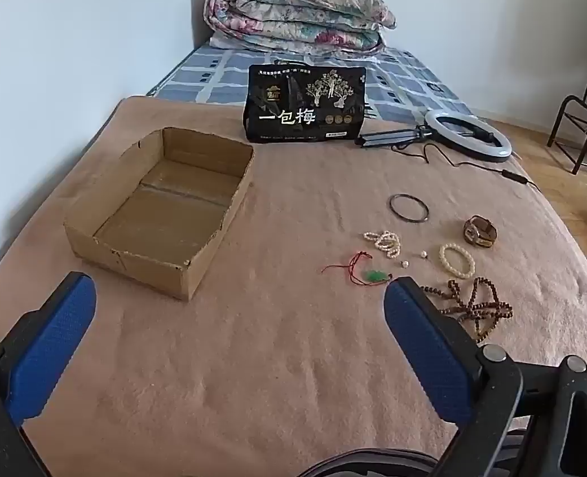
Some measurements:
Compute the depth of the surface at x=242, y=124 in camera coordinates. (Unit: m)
0.675 meters
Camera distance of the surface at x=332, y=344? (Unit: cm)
35.7 centimeters
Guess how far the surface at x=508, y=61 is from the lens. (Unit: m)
1.592 meters
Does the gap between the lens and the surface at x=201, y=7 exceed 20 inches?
Yes
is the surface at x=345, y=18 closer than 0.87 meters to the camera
No
